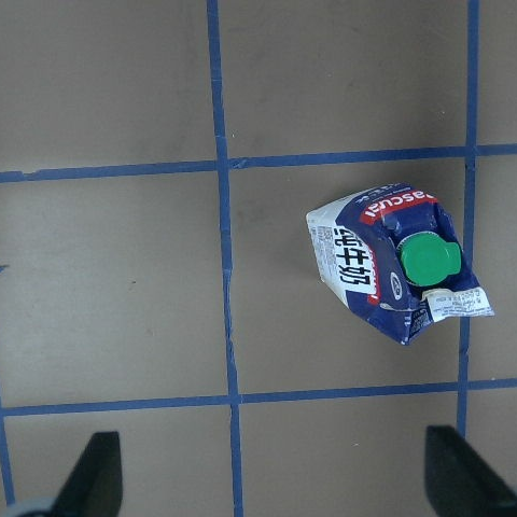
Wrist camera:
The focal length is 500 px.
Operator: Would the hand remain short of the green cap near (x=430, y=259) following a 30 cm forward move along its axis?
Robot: No.
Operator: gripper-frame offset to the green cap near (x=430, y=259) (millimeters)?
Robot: right by 105, then up by 45, then forward by 142
